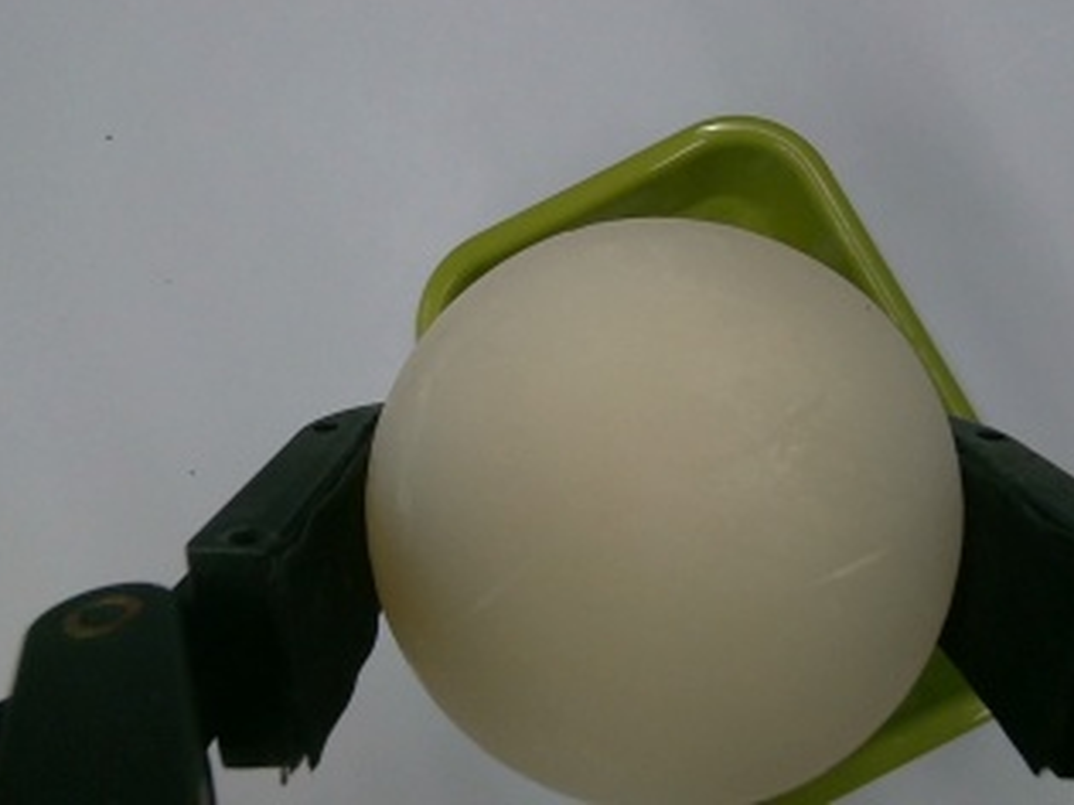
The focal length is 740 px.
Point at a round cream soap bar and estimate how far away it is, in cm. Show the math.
Position in the image: (666, 513)
Edges: (369, 511), (959, 511)
Apparent size = 959 - 369 = 590 px
Real size ≈ 6.4 cm
Depth = focal length × real size / apparent size = 740 × 6.4 / 590 = 8.0 cm
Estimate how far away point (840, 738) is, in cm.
7.7
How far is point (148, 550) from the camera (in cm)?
18.7
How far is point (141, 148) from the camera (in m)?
0.203
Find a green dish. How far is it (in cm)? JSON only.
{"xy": [734, 172], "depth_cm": 16.0}
